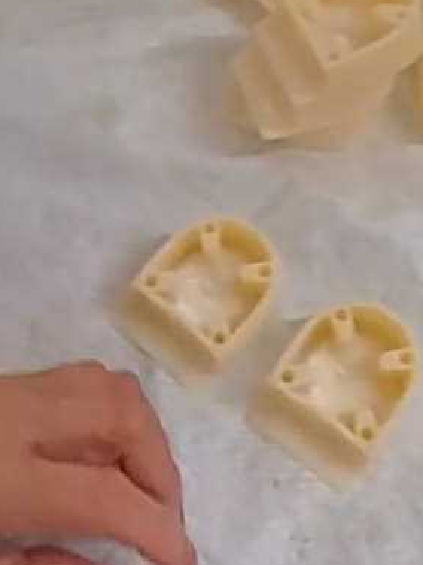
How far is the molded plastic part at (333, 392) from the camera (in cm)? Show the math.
Opposite edges: (388, 310), (291, 455)
Real size: about 6.3 cm
Size in pixels = sqrt((388 - 291)^2 + (455 - 310)^2) = 174 px
Focal length: about 990 px
Depth = focal length * real size / size in pixels = 990 * 6.3 / 174 = 35.8 cm
